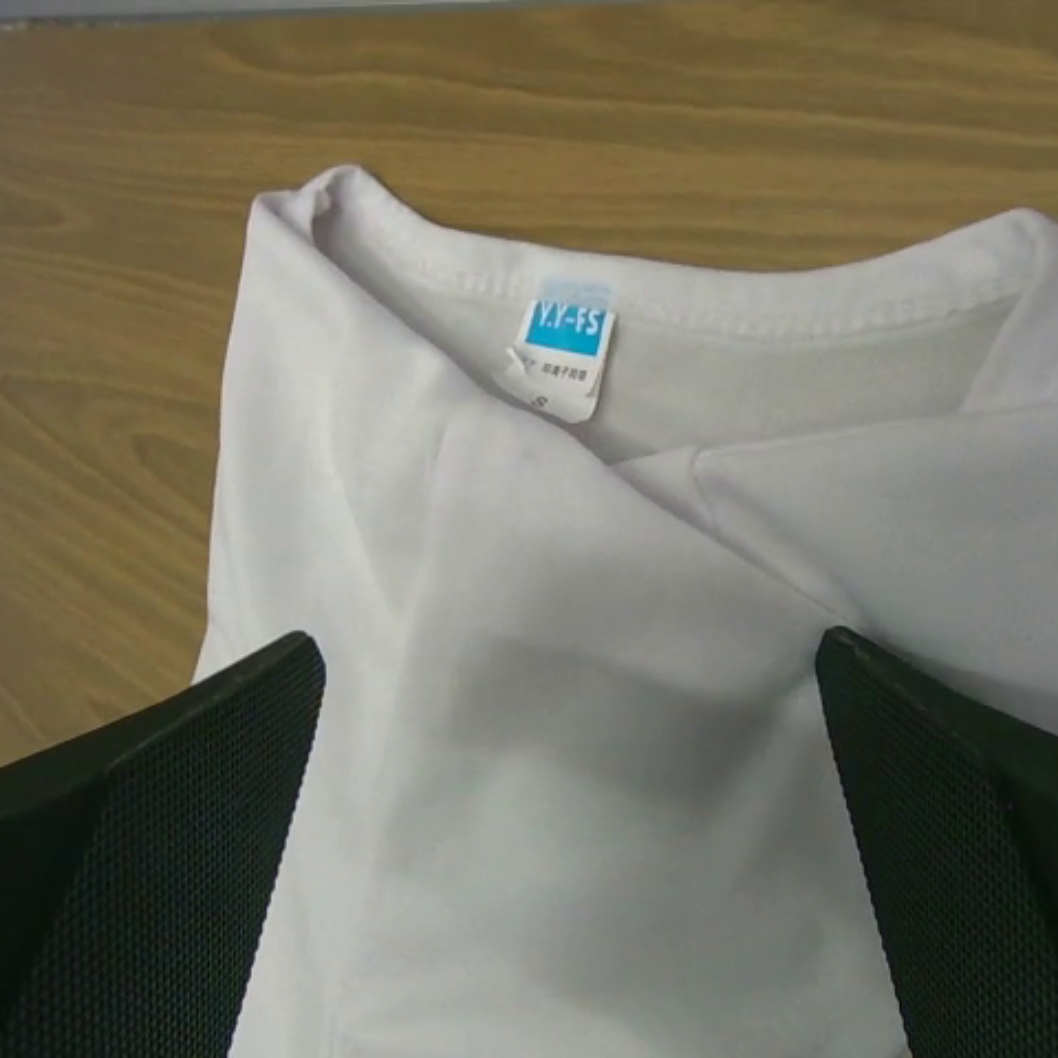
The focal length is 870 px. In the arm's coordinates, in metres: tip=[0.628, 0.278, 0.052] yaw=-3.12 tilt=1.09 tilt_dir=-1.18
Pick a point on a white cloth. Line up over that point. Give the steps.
White cloth: pixel (574, 847)
Where the gripper would land: (598, 646)
Gap right in the picture ≈ -0.008 m
Gap up in the picture ≈ -0.037 m
Picture right, in the arm's axes = (cos(yaw), sin(yaw)) = (cos(-3.12), sin(-3.12)) = (-1.000, -0.022)
Picture up, in the arm's axes = (-sin(yaw), cos(yaw)) = (0.022, -1.000)
Move = gap right × picture right + gap up × picture up = -0.008 × (-1.000, -0.022) + (-0.037) × (0.022, -1.000) = (0.007, 0.037) m
Target = tip + move = (0.628, 0.278) + (0.007, 0.037) = (0.635, 0.315) m
Length of the move = √(0.007² + 0.037²) = 0.038 m
Lined up to begin with (within 0.02 m)? 0.038 ≥ 0.02, so no
